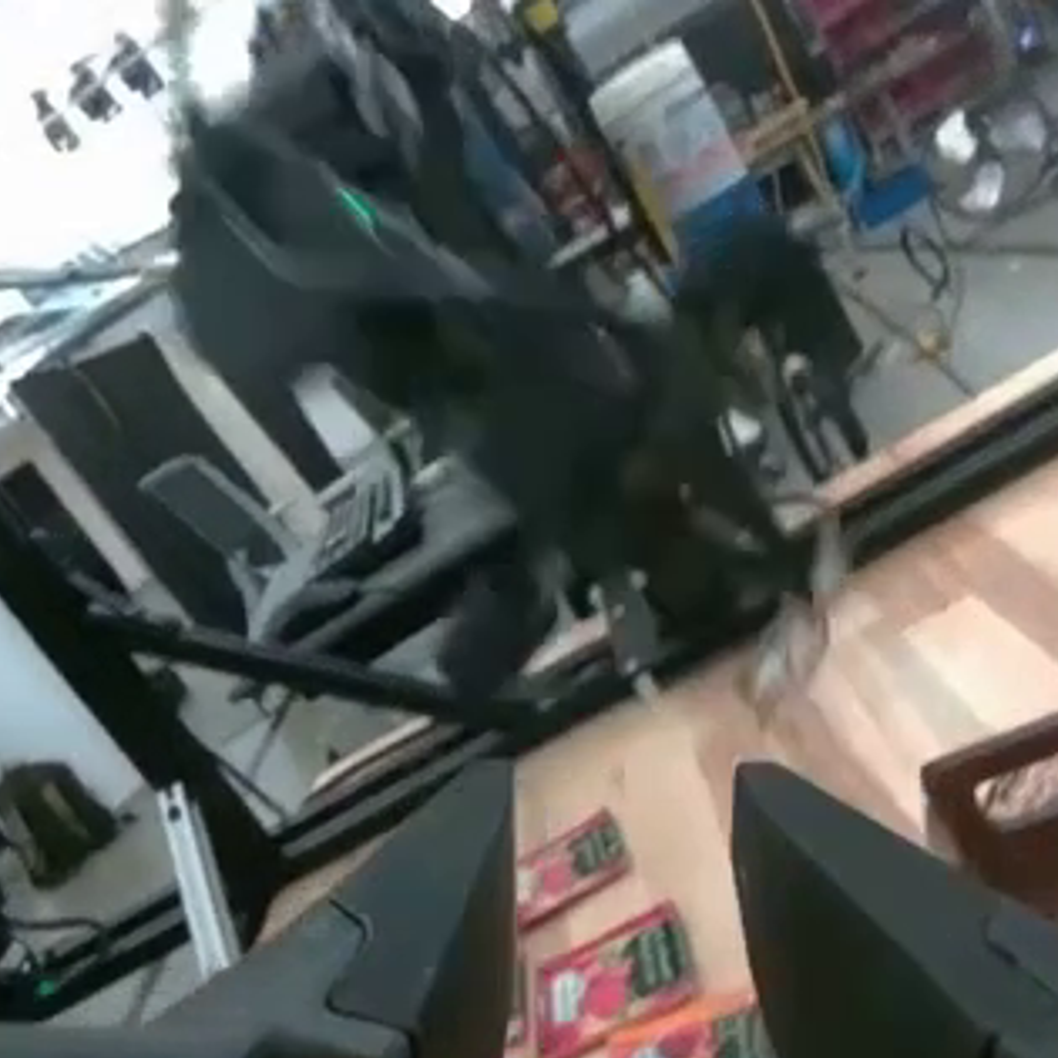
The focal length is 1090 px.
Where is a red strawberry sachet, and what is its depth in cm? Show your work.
Position in the image: (619, 979)
Endpoints: (539, 1020), (687, 946)
Span in pixels = √((687 − 539)² + (1020 − 946)²) = 165 px
Actual span ≈ 7.3 cm
Distance = focal length × actual span ÷ span in pixels = 1090 × 7.3 ÷ 165 = 48.2 cm
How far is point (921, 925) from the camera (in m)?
0.07
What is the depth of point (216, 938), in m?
0.69
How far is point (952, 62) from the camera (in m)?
4.40
